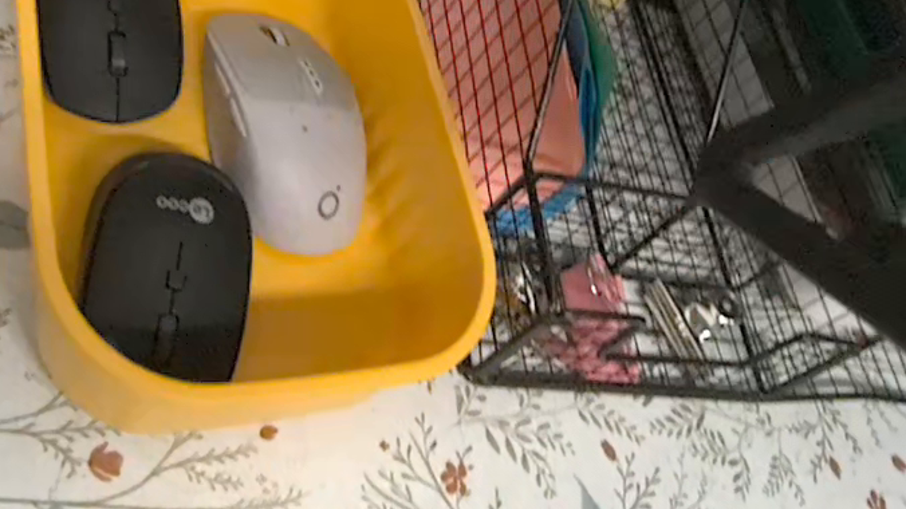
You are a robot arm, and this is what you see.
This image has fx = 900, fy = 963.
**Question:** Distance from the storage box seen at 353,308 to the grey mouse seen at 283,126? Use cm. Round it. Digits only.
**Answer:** 8

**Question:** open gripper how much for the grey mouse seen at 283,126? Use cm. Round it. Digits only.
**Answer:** 6

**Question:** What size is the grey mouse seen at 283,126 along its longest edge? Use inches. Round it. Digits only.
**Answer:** 4

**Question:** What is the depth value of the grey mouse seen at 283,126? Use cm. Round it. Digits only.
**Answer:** 35

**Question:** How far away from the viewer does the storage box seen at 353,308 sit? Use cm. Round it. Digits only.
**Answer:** 37

